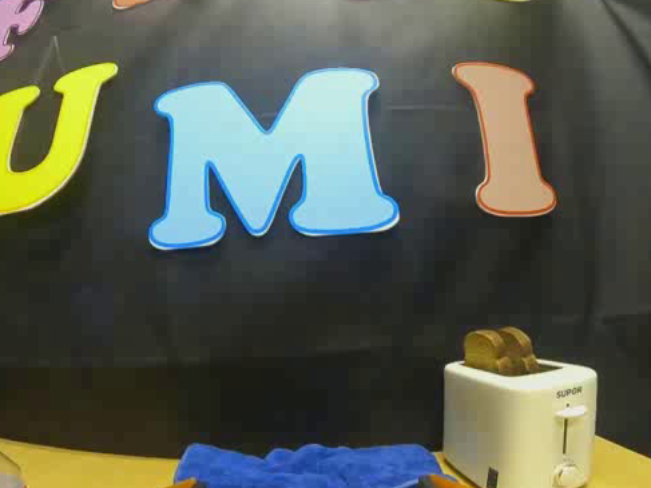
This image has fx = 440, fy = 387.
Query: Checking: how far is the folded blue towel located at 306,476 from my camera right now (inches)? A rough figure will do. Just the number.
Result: 16
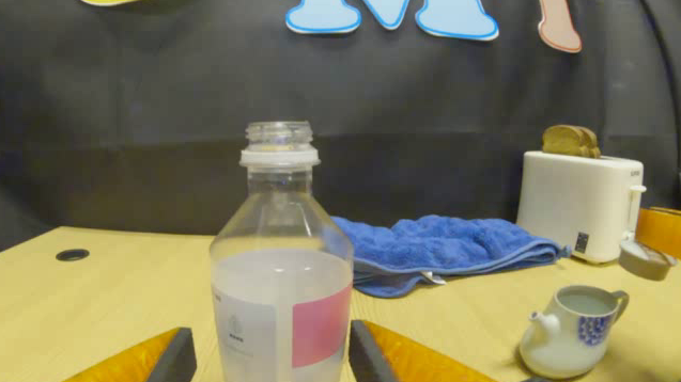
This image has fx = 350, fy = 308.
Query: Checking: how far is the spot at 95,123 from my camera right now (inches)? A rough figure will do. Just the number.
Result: 19
